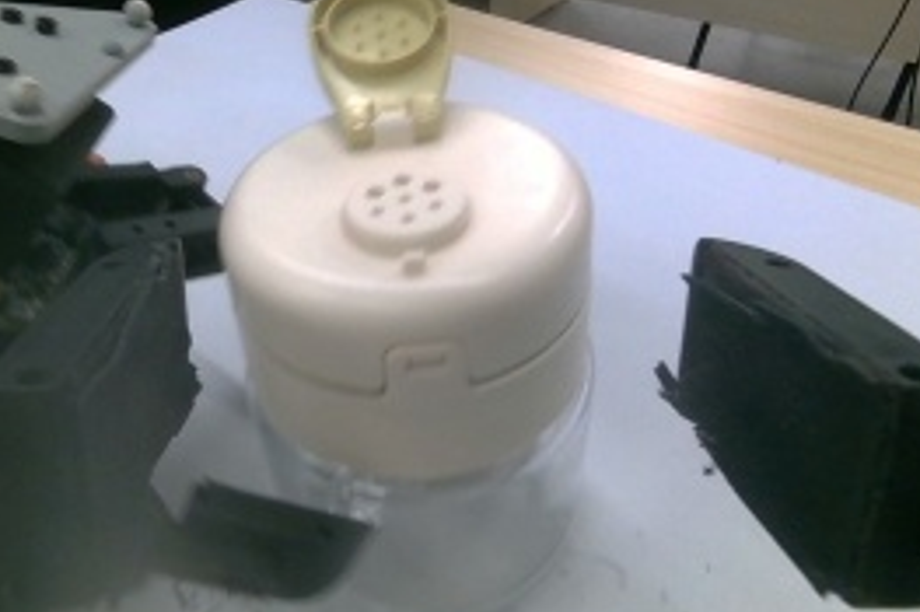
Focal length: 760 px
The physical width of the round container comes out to 2.8 inches.
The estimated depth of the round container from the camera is 5.4 inches.
